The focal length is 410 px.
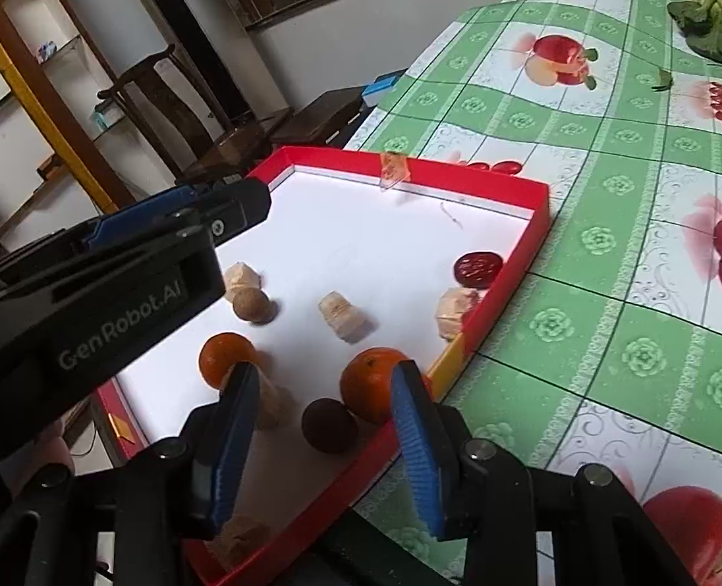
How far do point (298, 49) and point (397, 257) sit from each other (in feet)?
6.17

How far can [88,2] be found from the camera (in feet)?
3.86

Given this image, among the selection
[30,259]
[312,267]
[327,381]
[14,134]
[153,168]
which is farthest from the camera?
[153,168]

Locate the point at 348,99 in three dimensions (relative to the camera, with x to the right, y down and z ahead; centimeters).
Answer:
(-3.3, -69.4, 134.1)

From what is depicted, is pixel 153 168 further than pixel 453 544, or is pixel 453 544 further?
pixel 153 168

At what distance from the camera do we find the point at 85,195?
156.6 cm

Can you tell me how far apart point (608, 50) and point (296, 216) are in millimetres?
374

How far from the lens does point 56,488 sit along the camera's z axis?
5.8 cm

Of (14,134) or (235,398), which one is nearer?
(235,398)

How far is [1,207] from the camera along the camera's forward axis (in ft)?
4.15

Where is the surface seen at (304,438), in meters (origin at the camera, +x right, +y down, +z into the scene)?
(-0.024, 0.065, 0.171)

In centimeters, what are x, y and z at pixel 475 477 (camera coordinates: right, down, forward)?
(2.4, 3.8, 7.6)

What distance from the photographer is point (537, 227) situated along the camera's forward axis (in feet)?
0.68

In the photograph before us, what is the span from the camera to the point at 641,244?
193 mm

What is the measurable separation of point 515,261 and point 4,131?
2.04 meters

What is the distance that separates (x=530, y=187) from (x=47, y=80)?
76.96 inches

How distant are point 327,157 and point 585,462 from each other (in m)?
0.30

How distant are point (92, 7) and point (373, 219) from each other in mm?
1964

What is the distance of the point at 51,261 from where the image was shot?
0.394 feet

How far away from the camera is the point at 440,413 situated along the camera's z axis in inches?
3.84

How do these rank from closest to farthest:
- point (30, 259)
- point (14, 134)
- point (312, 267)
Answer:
point (30, 259) < point (312, 267) < point (14, 134)

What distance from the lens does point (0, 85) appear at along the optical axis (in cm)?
107.3

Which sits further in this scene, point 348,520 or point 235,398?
point 348,520
